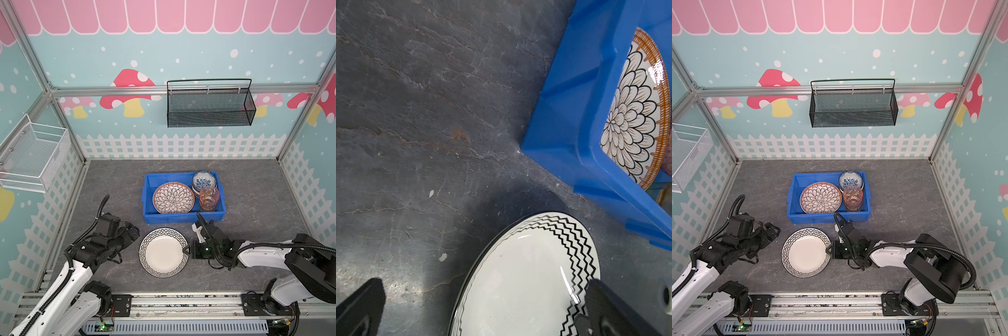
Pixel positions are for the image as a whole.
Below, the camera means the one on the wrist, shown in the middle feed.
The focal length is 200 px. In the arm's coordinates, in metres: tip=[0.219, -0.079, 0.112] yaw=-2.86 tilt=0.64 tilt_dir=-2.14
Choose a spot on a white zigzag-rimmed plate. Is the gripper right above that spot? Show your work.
White zigzag-rimmed plate: at (518, 299)
Spot straight below the gripper: (423, 228)
Gap right in the picture ≈ 0.100 m
Gap up in the picture ≈ -0.087 m
Picture right, in the arm's axes = (cos(yaw), sin(yaw)) = (cos(-2.86), sin(-2.86)) = (-0.961, -0.278)
Picture up, in the arm's axes = (-sin(yaw), cos(yaw)) = (0.278, -0.961)
Move = gap right × picture right + gap up × picture up = 0.100 × (-0.961, -0.278) + (-0.087) × (0.278, -0.961) = (-0.120, 0.056) m
New position = tip + move = (0.219, -0.079) + (-0.120, 0.056) = (0.099, -0.023) m
Length of the move = √((-0.120)² + 0.056²) = 0.132 m
Lined up (within 0.02 m)? 0.132 ≥ 0.02, so no
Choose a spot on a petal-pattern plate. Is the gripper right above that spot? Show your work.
Petal-pattern plate: at (635, 110)
Spot straight below the gripper: (423, 228)
Gap right in the picture ≈ 0.330 m
Gap up in the picture ≈ 0.134 m
Picture right, in the arm's axes = (cos(yaw), sin(yaw)) = (cos(-2.86), sin(-2.86)) = (-0.961, -0.278)
Picture up, in the arm's axes = (-sin(yaw), cos(yaw)) = (0.278, -0.961)
Move = gap right × picture right + gap up × picture up = 0.330 × (-0.961, -0.278) + 0.134 × (0.278, -0.961) = (-0.280, -0.221) m
New position = tip + move = (0.219, -0.079) + (-0.280, -0.221) = (-0.061, -0.300) m
Length of the move = √((-0.280)² + (-0.221)²) = 0.357 m
Lined up (within 0.02 m)? 0.357 ≥ 0.02, so no
